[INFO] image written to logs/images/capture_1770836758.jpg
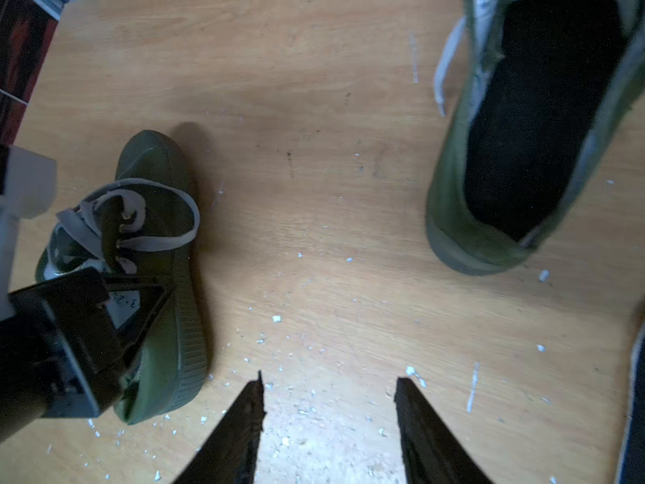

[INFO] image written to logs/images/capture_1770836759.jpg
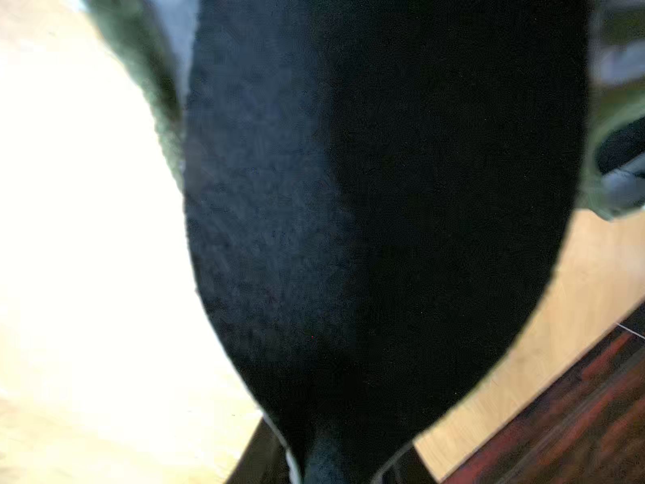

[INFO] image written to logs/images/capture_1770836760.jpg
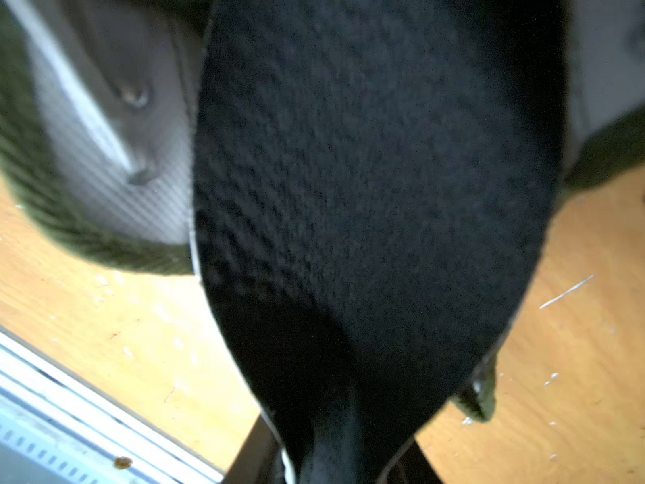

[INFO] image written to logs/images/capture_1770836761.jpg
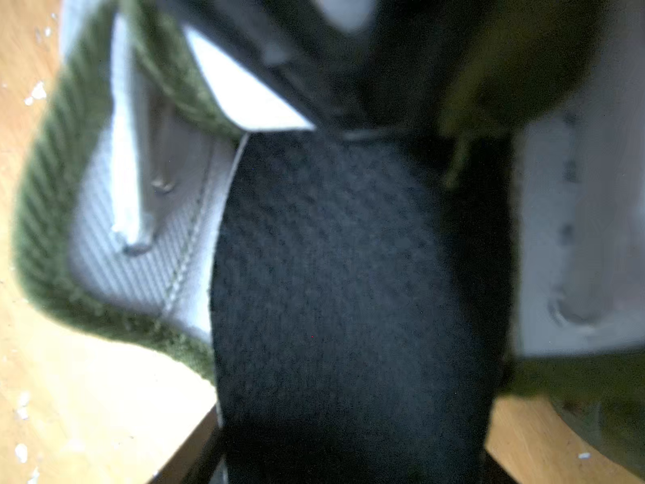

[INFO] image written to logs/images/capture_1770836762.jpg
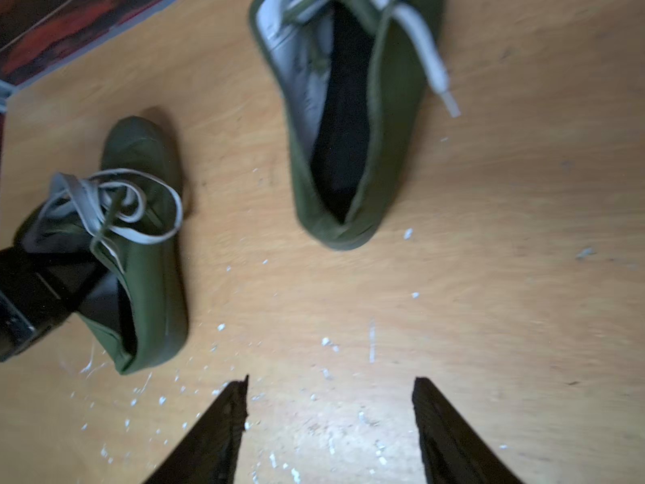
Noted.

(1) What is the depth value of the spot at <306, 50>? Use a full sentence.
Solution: The camera sees the spot at <306, 50> at a depth of 0.204m.
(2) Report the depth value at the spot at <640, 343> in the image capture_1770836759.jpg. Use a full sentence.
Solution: The distance between the lens and the spot at <640, 343> in the image capture_1770836759.jpg is 0.471m.
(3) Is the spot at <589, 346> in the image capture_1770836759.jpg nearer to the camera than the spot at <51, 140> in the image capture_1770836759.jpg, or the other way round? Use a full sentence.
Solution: Between the spot at <51, 140> in the image capture_1770836759.jpg and the spot at <589, 346> in the image capture_1770836759.jpg, the one more in the foreground is the spot at <51, 140> in the image capture_1770836759.jpg.
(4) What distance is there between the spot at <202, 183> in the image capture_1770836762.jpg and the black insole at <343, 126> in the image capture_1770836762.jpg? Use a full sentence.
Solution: distance from the spot at <202, 183> in the image capture_1770836762.jpg to the black insole at <343, 126> in the image capture_1770836762.jpg is roughly 0.179m
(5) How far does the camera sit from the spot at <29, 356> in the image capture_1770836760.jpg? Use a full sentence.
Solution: The spot at <29, 356> in the image capture_1770836760.jpg sits 0.221m from the camera.
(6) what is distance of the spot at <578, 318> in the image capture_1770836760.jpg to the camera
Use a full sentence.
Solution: The z-distance from the camera to the spot at <578, 318> in the image capture_1770836760.jpg is 0.164m.
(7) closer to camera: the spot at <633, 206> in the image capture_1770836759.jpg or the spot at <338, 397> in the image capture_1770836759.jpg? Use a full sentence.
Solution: Between the spot at <633, 206> in the image capture_1770836759.jpg and the spot at <338, 397> in the image capture_1770836759.jpg, the one that comes first in depth is the spot at <338, 397> in the image capture_1770836759.jpg.
